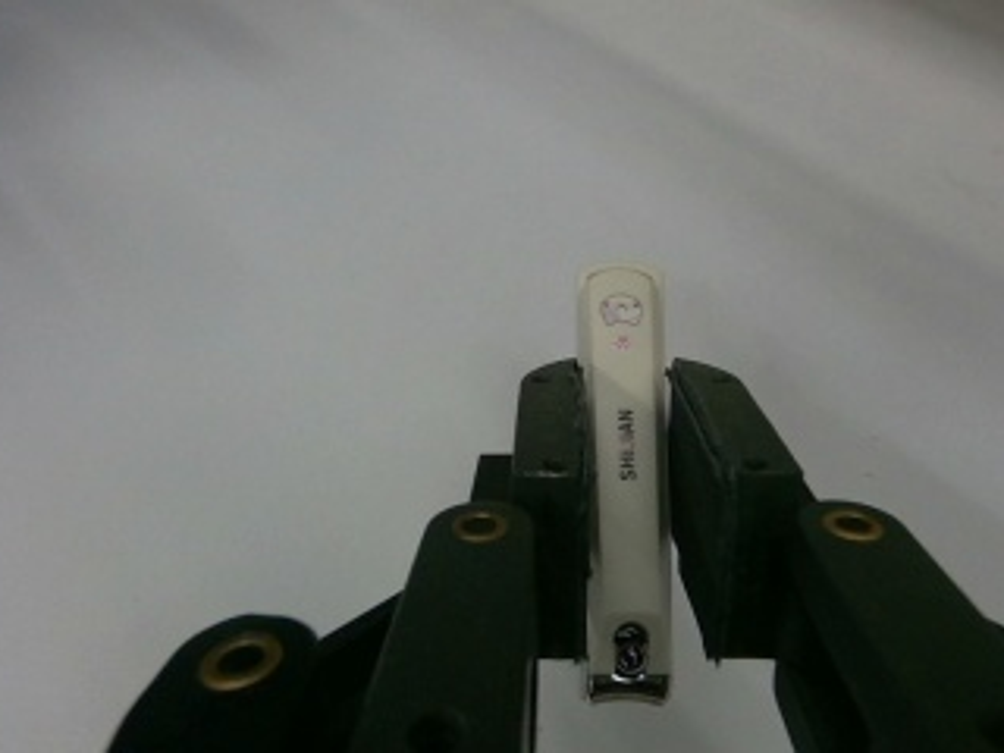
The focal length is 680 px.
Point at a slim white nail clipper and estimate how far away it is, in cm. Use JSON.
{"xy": [619, 327], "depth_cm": 10.0}
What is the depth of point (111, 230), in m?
0.20
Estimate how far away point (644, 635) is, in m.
0.08
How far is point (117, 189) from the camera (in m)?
0.21
